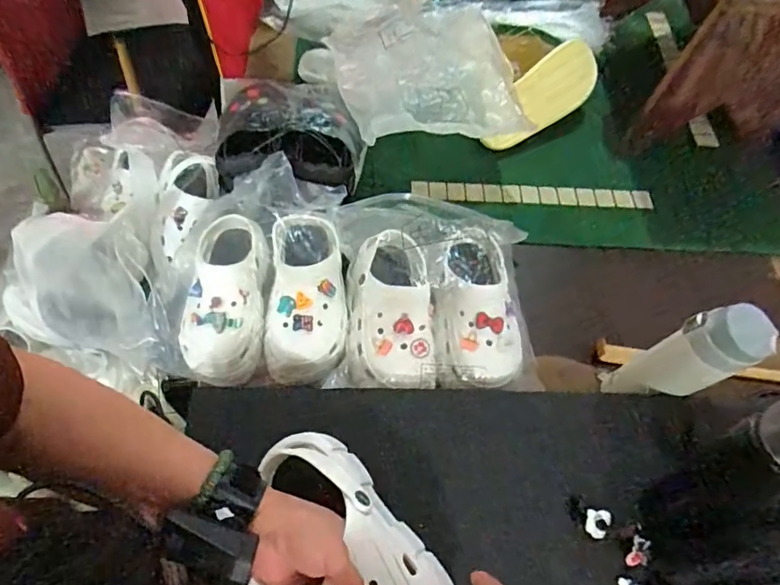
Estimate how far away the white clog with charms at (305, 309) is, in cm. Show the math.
Endpoints: (314, 214), (302, 384)
True size ≈ 23.3 cm
Apparent size = √((314 − 302)² + (384 − 214)²) = 170 px
Focal length ≈ 510 px
Distance = focal length × true size ÷ apparent size = 510 × 23.3 ÷ 170 = 69.9 cm
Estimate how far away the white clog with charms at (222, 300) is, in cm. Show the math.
Endpoints: (232, 213), (216, 386)
True size ≈ 23.7 cm
Apparent size = √((232 − 216)² + (386 − 213)²) = 174 px
Distance = focal length × true size ÷ apparent size = 510 × 23.7 ÷ 174 = 69.5 cm
